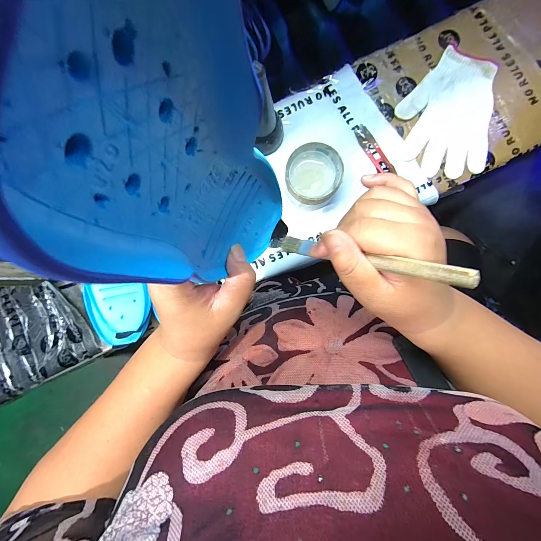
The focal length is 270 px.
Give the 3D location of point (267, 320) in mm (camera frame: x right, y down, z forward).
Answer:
(-4, 55, 299)

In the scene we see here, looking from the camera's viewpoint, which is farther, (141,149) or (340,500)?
(340,500)

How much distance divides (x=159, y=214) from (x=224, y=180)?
64 mm

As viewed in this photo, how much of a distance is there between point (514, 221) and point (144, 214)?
689 mm

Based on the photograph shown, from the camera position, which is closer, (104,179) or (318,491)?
(104,179)

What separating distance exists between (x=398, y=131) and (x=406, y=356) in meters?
0.366

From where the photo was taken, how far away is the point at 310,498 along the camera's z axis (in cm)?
12.9

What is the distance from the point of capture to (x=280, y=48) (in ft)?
1.561

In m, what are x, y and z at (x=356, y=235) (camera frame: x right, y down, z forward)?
(0.058, -0.023, 0.184)

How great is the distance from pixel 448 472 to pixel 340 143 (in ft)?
1.408

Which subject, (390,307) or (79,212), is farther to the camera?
(390,307)

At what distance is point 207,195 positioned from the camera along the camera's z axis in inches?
5.44

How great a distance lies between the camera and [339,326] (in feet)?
0.889

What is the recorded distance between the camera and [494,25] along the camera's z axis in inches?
16.94

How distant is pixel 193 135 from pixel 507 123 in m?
0.552

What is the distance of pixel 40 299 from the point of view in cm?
44.1

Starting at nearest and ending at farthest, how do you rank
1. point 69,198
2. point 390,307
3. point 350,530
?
point 69,198 → point 350,530 → point 390,307

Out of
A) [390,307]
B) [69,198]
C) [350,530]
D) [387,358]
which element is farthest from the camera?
[387,358]

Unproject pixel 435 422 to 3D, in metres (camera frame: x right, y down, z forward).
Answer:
(0.100, 0.092, 0.165)

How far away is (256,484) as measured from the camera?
0.452 feet

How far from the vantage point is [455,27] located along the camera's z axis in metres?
0.435

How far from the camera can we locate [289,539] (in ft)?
0.386

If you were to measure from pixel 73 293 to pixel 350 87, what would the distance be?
564mm
